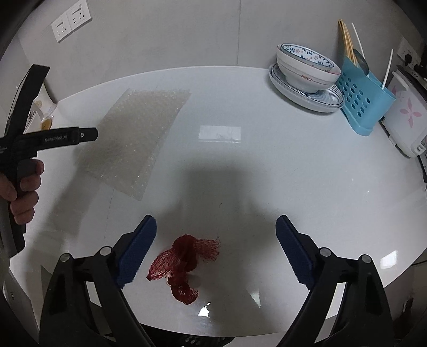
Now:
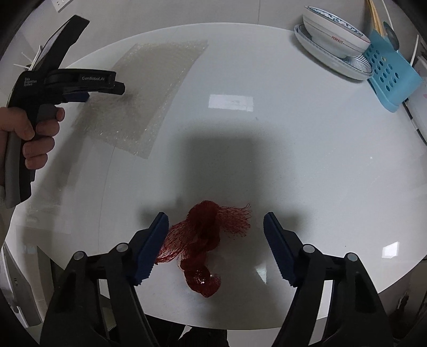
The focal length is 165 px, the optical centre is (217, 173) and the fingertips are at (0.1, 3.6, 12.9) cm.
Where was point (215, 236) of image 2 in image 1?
[193, 260]
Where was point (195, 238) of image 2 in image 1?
[178, 262]
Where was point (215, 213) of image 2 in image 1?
[192, 243]
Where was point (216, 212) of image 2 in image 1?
[192, 243]
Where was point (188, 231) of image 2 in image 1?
[174, 256]
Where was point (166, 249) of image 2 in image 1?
[157, 270]
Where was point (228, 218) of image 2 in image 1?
[202, 247]
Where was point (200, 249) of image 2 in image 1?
[182, 269]
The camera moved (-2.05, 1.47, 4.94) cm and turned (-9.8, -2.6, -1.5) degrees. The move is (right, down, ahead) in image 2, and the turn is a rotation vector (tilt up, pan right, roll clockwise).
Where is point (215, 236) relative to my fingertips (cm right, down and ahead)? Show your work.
In image 1: (193, 260)
Lens distortion: too large to triangulate
Estimated depth ≈ 13.3 cm
Right of the camera ≈ -0.1 cm
Down from the camera ≈ 5.3 cm
From the fingertips = (right, down, depth) − fingertips = (-0.1, 5.3, 13.3) − (0.1, 3.6, 12.9) = (-0.2, 1.7, 0.4) cm
Would closing now pinch that exact spot? maybe
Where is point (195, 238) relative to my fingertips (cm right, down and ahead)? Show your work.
In image 1: (178, 262)
Lens distortion: too large to triangulate
Estimated depth ≈ 12.9 cm
Right of the camera ≈ -1.8 cm
Down from the camera ≈ 5.4 cm
From the fingertips = (right, down, depth) − fingertips = (-1.8, 5.4, 12.9) − (0.1, 3.6, 12.9) = (-1.9, 1.8, 0.0) cm
Would closing now pinch that exact spot? maybe
